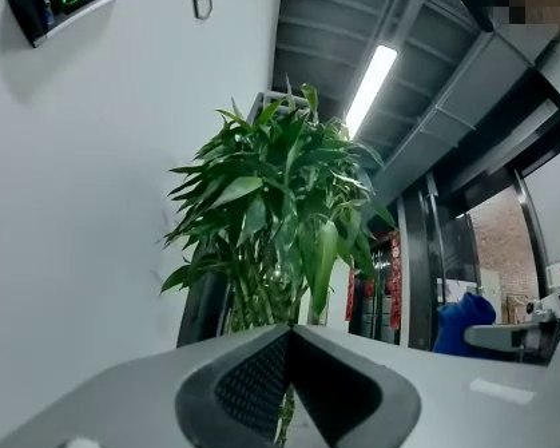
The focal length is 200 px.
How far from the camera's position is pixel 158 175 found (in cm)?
49.6

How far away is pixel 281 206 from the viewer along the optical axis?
415 millimetres

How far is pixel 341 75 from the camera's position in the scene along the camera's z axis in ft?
6.108

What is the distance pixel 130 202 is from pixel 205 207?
17.5 cm

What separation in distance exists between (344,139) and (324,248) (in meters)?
0.351

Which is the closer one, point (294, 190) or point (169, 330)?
point (294, 190)

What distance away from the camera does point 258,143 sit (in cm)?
55.0

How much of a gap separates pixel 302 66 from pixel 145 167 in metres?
2.192

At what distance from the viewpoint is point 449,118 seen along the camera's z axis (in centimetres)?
157.8

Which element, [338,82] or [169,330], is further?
[338,82]

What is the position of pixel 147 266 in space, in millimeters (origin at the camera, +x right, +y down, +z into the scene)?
(-376, 120, 511)

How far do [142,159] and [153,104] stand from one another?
13.4 centimetres

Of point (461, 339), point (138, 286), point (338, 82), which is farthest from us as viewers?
point (338, 82)

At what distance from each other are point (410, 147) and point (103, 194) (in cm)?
278.3

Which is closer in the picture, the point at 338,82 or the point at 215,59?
the point at 215,59

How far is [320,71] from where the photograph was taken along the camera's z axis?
187.6cm

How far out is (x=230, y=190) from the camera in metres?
0.396

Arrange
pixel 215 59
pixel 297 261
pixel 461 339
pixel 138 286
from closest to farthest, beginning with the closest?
pixel 461 339 → pixel 297 261 → pixel 138 286 → pixel 215 59

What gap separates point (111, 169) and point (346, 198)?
60.2cm

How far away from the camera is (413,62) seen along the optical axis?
148.5 cm

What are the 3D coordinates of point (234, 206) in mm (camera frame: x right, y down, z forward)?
(-114, -44, 500)

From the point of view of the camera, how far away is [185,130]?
57.4 centimetres

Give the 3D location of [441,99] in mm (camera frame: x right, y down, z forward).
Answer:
(1554, -1222, 1450)
